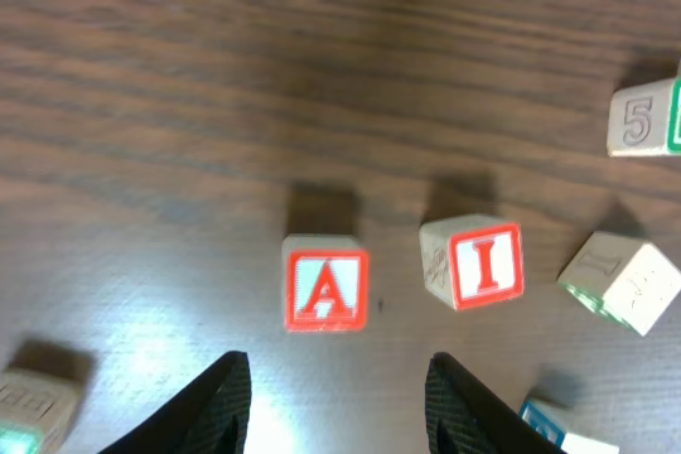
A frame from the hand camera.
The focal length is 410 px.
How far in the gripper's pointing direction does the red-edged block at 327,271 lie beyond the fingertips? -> Estimated 2.1 inches.
